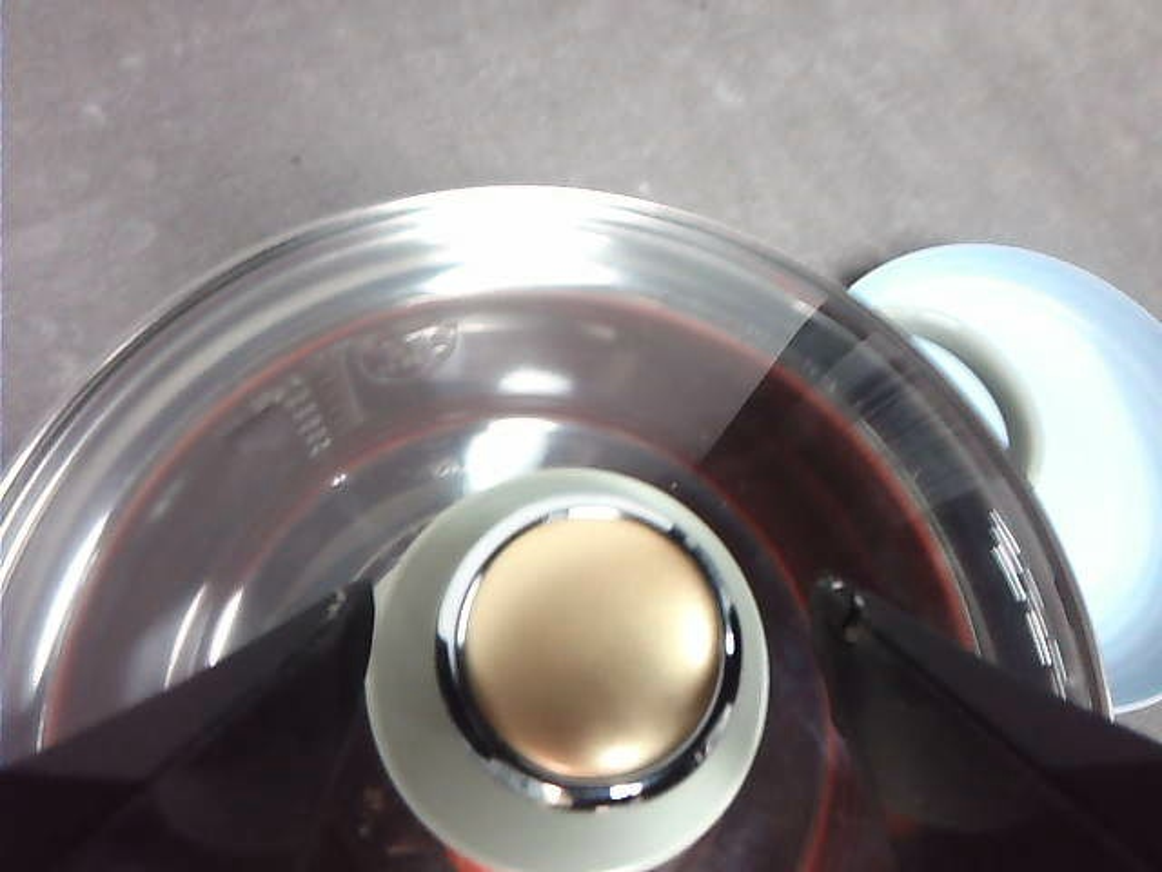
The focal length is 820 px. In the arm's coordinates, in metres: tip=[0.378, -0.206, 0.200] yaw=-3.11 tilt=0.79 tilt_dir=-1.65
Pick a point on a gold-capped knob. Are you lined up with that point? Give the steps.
Gold-capped knob: at (594, 618)
Spot straight below the gripper: (594, 603)
Offset right in the image: about 0.000 m
Offset up in the image: about -0.003 m
Image right, in the arm's axes = (cos(yaw), sin(yaw)) = (cos(-3.11), sin(-3.11)) = (-1.000, -0.032)
Image up, in the arm's axes = (-sin(yaw), cos(yaw)) = (0.032, -1.000)
Move = offset right * image right + offset up * image up = 0.000 * (-1.000, -0.032) + (-0.003) * (0.032, -1.000) = (0.000, 0.003) m
New position = tip + move = (0.378, -0.206) + (0.000, 0.003) = (0.378, -0.203) m
Length of the move = sqrt(0.000^2 + 0.003^2) = 0.003 m
Lined up (within 0.02 m)? 0.003 < 0.02, so yes
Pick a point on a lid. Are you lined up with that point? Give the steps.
Lid: at (438, 395)
Spot straight below the gripper: (594, 603)
Offset right in the image: about -0.035 m
Offset up in the image: about 0.074 m
Image right, in the arm's axes = (cos(yaw), sin(yaw)) = (cos(-3.11), sin(-3.11)) = (-1.000, -0.032)
Image up, in the arm's axes = (-sin(yaw), cos(yaw)) = (0.032, -1.000)
Move = offset right * image right + offset up * image up = -0.035 * (-1.000, -0.032) + 0.074 * (0.032, -1.000) = (0.037, -0.073) m
New position = tip + move = (0.378, -0.206) + (0.037, -0.073) = (0.415, -0.279) m
Length of the move = sqrt(0.037^2 + (-0.073)^2) = 0.082 m
Lined up (within 0.02 m)? 0.082 >= 0.02, so no
